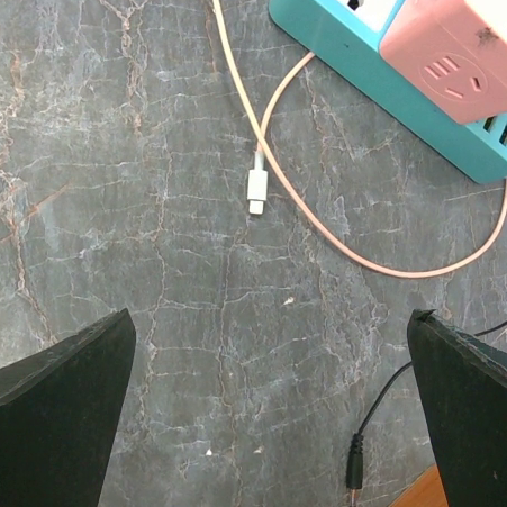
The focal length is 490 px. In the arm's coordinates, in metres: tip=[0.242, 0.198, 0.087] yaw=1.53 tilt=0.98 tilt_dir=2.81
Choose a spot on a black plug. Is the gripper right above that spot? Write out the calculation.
Black plug: pixel (355, 455)
Spot straight below the gripper: (204, 307)
Offset right in the image ≈ 0.078 m
Offset up in the image ≈ -0.077 m
Image right, in the arm's axes = (cos(yaw), sin(yaw)) = (cos(1.53), sin(1.53)) = (0.041, 0.999)
Image up, in the arm's axes = (-sin(yaw), cos(yaw)) = (-0.999, 0.041)
Move = offset right * image right + offset up * image up = 0.078 * (0.041, 0.999) + (-0.077) * (-0.999, 0.041) = (0.080, 0.075) m
Target = tip + move = (0.242, 0.198) + (0.080, 0.075) = (0.322, 0.273) m
Length of the move = sqrt(0.080^2 + 0.075^2) = 0.110 m
Lined up (within 0.02 m)? 0.110 >= 0.02, so no
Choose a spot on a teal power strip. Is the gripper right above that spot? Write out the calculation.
Teal power strip: pixel (490, 146)
Spot straight below the gripper: (204, 307)
Offset right in the image ≈ 0.139 m
Offset up in the image ≈ 0.080 m
Image right, in the arm's axes = (cos(yaw), sin(yaw)) = (cos(1.53), sin(1.53)) = (0.041, 0.999)
Image up, in the arm's axes = (-sin(yaw), cos(yaw)) = (-0.999, 0.041)
Move = offset right * image right + offset up * image up = 0.139 * (0.041, 0.999) + 0.080 * (-0.999, 0.041) = (-0.074, 0.142) m
Target = tip + move = (0.242, 0.198) + (-0.074, 0.142) = (0.168, 0.340) m
Length of the move = sqrt((-0.074)^2 + 0.142^2) = 0.160 m
Lined up (within 0.02 m)? 0.160 >= 0.02, so no
